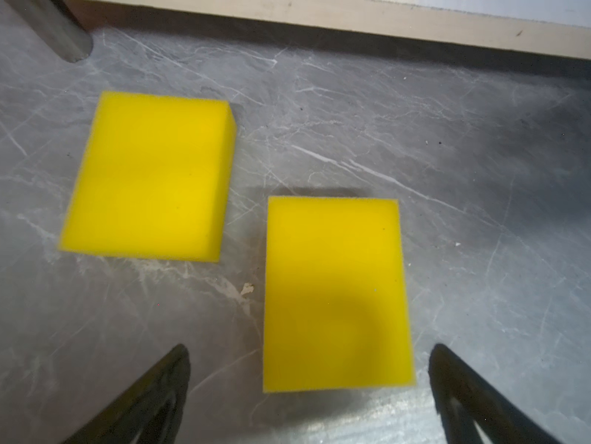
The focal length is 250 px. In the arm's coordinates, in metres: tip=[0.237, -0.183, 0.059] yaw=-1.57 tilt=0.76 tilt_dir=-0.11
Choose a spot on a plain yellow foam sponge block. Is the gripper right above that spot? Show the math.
Plain yellow foam sponge block: at (337, 332)
Spot straight below the gripper: (303, 349)
Error right in the image ≈ 0.016 m
Error up in the image ≈ 0.006 m
Image right, in the arm's axes = (cos(yaw), sin(yaw)) = (cos(-1.57), sin(-1.57)) = (0.001, -1.000)
Image up, in the arm's axes = (-sin(yaw), cos(yaw)) = (1.000, 0.001)
Move = error right × image right + error up × image up = 0.016 × (0.001, -1.000) + 0.006 × (1.000, 0.001) = (0.006, -0.016) m
New position = tip + move = (0.237, -0.183) + (0.006, -0.016) = (0.243, -0.199) m
Distance to move = √(0.006² + (-0.016)²) = 0.017 m
Lined up (within 0.02 m)? 0.017 < 0.02, so yes
